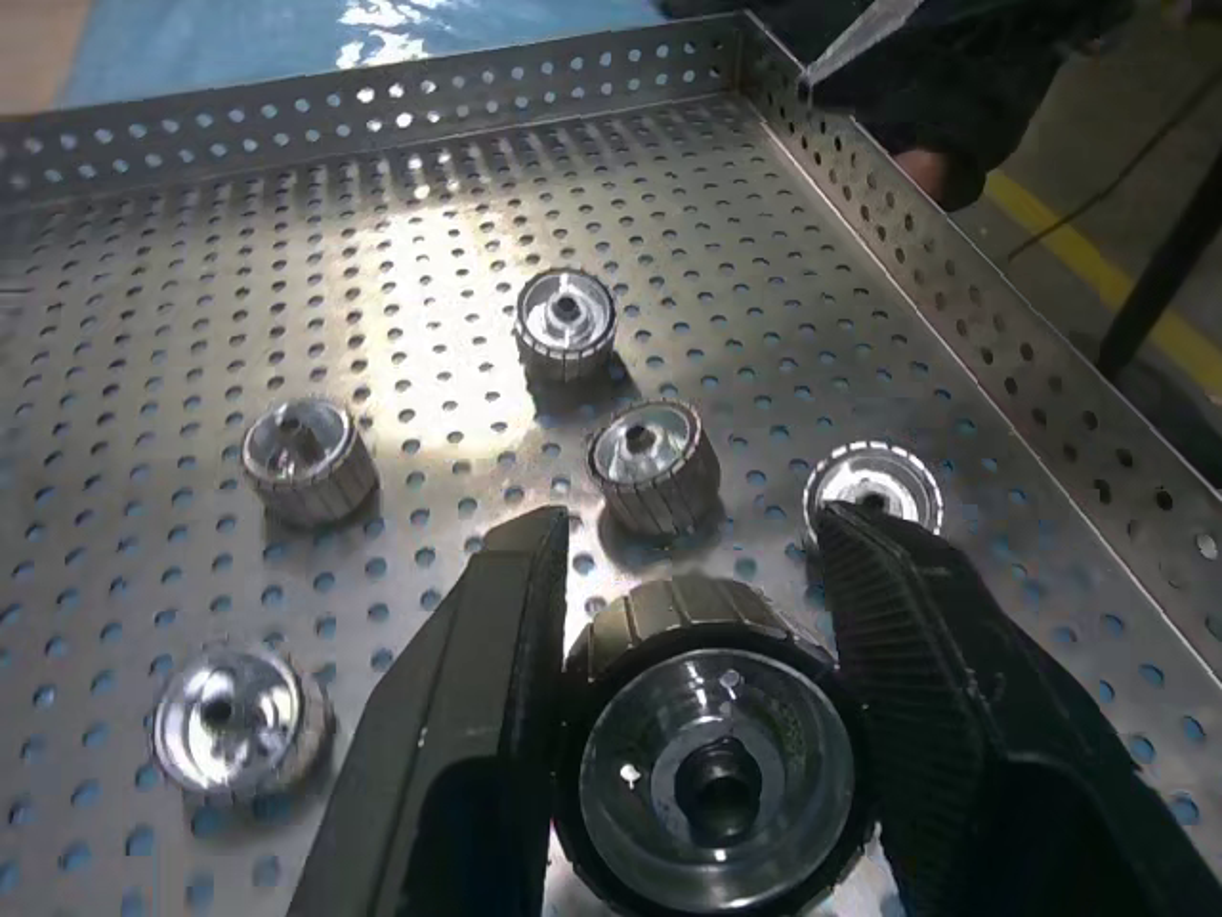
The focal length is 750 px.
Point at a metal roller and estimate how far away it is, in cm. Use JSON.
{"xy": [652, 459], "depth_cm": 21.7}
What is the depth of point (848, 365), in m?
0.27
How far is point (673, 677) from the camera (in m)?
0.09
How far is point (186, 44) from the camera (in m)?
0.45
